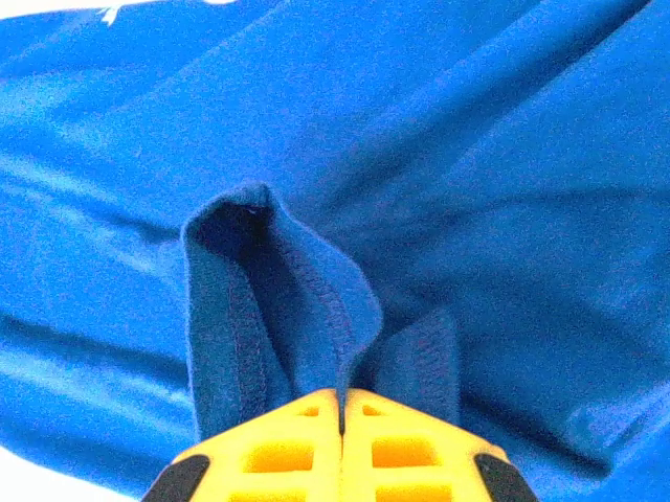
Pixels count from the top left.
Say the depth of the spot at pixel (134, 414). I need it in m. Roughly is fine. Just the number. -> 0.19
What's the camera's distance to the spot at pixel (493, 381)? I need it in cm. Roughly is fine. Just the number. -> 13
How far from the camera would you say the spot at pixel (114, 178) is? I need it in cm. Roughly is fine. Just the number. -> 21
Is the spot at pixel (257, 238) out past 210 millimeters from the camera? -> No
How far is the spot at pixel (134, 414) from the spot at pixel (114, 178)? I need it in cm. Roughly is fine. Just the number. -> 12
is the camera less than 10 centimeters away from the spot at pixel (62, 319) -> No
